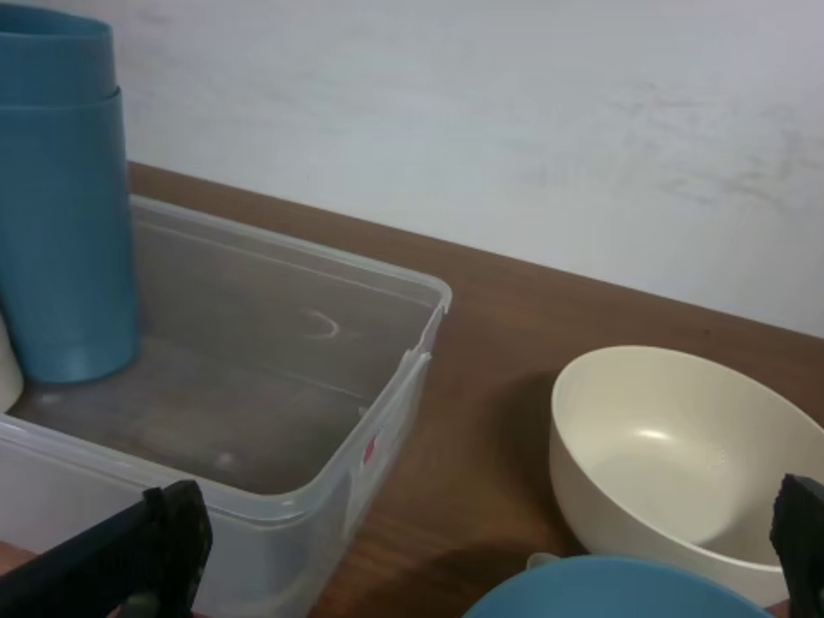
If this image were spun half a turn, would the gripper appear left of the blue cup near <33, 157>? yes
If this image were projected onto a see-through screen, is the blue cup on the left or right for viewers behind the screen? right
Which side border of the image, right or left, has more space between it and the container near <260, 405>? right
